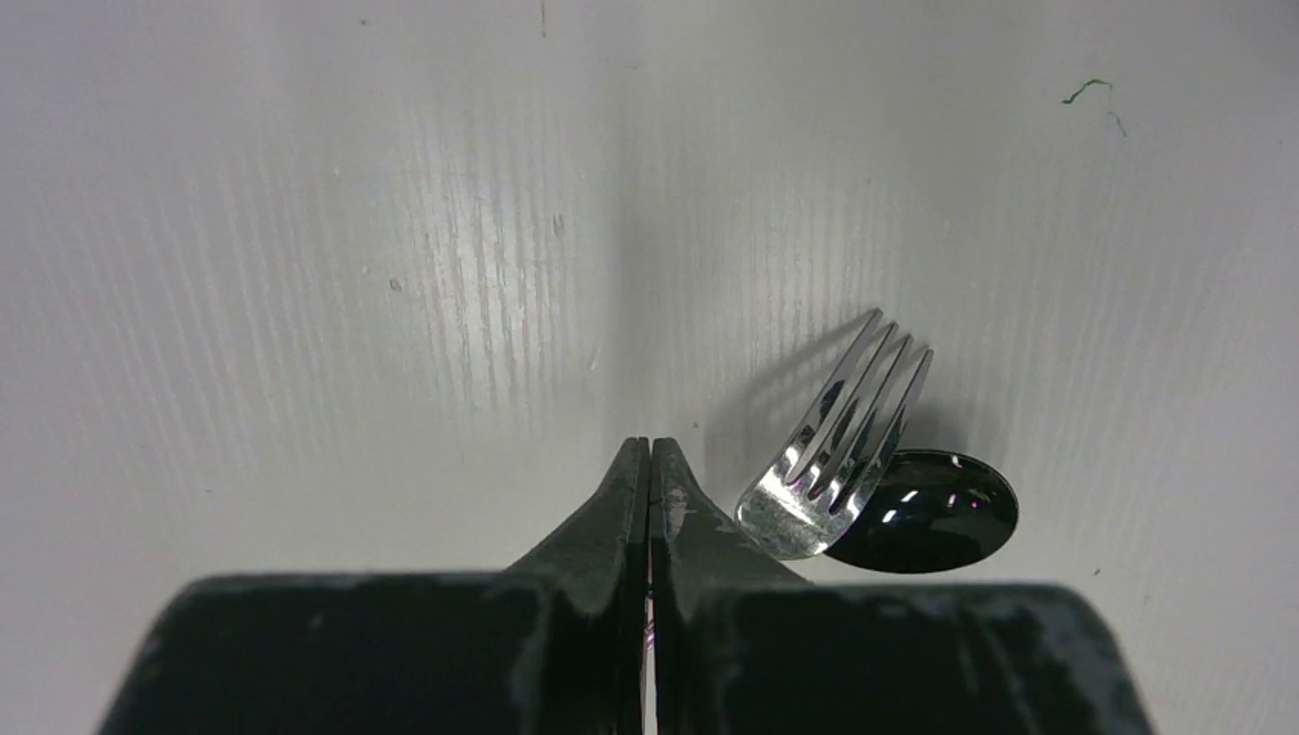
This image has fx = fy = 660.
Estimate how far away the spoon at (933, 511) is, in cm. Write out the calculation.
Physical size ≈ 4.0 cm
Edges: (861, 511), (1017, 511)
Size in pixels = 1017 - 861 = 156 px
Distance = focal length * physical size / size in pixels = 660 * 4.0 / 156 = 16.9 cm
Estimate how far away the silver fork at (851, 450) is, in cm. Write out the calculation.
Physical size ≈ 2.4 cm
Edges: (803, 416), (881, 472)
Size in pixels = sqrt((881 - 803)^2 + (472 - 416)^2) = 96 px
Distance = focal length * physical size / size in pixels = 660 * 2.4 / 96 = 16.5 cm
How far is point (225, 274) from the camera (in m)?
0.159
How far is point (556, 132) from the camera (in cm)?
15.0
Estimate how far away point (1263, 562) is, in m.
0.197
